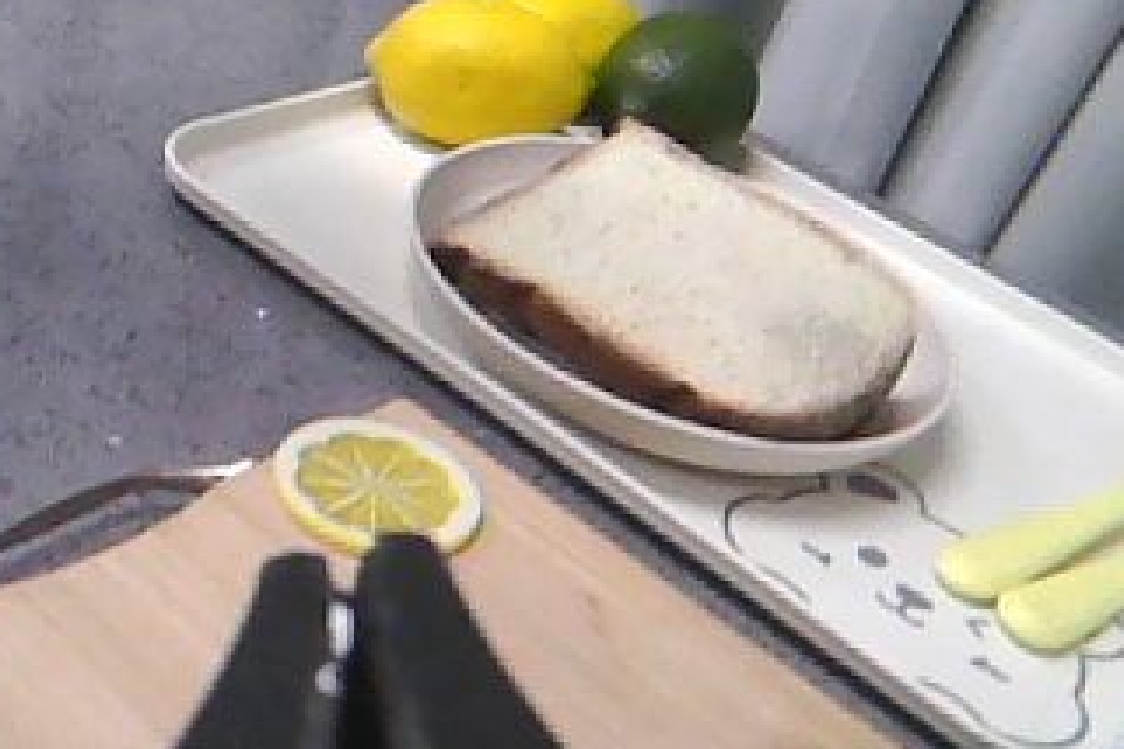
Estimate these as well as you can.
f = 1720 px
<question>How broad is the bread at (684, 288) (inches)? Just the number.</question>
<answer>5.4</answer>
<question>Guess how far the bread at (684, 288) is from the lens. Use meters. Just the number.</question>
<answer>0.560</answer>
